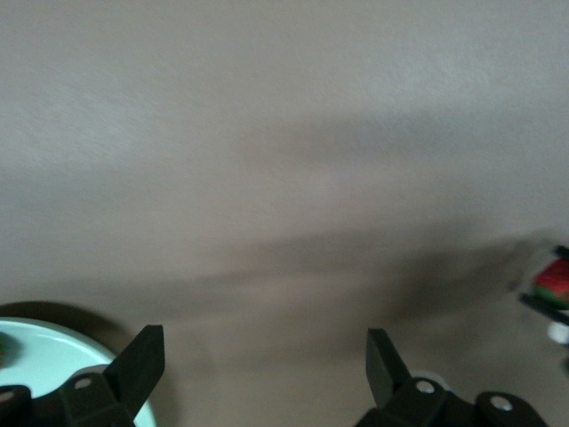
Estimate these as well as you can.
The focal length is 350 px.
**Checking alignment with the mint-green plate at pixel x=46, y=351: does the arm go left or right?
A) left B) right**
A)

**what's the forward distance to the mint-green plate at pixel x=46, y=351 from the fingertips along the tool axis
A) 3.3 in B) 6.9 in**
A)

